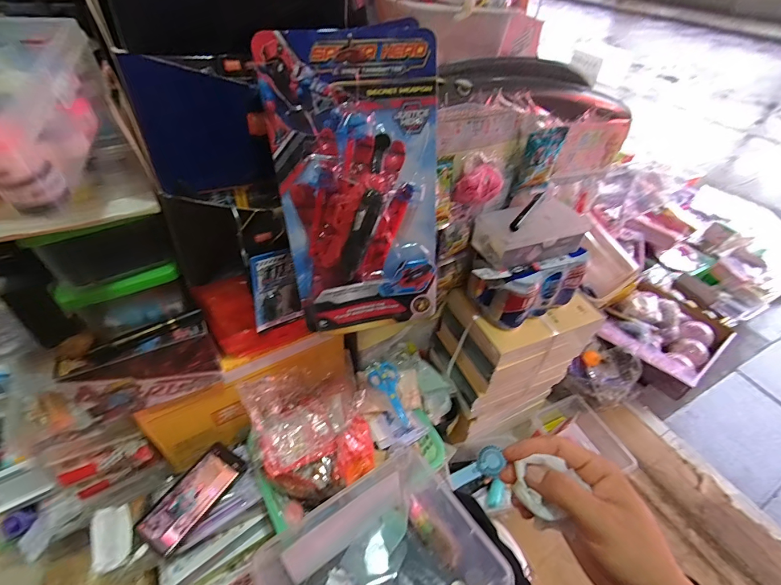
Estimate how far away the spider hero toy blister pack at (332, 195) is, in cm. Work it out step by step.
Edge pixels: (342, 29), (366, 323)
Physical size ~ 31.1 cm
Size in the image = sqrt((366 - 342)**2 + (323 - 29)**2) = 295 px
Focal length ~ 370 px
Distance from the camera = focal length * physical size / size in the image = 370 * 31.1 / 295 = 39.0 cm
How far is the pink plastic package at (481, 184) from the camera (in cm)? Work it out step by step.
Edge pixels: (453, 201), (500, 171)
Physical size ~ 8.5 cm
Size in the image = sqrt((500 - 453)**2 + (201 - 171)**2) = 56 px
Distance from the camera = focal length * physical size / size in the image = 370 * 8.5 / 56 = 56.2 cm
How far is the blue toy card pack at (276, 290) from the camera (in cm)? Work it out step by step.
Edge pixels: (266, 253), (280, 325)
Physical size ~ 9.5 cm
Size in the image = sqrt((280 - 266)**2 + (325 - 253)**2) = 73 px
Distance from the camera = focal length * physical size / size in the image = 370 * 9.5 / 73 = 48.2 cm
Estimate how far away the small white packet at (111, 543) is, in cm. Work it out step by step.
Edge pixels: (110, 506), (113, 570)
Physical size ~ 10.0 cm
Size in the image = sqrt((113 - 110)**2 + (570 - 506)**2) = 64 px
Distance from the camera = focal length * physical size / size in the image = 370 * 10.0 / 64 = 57.8 cm
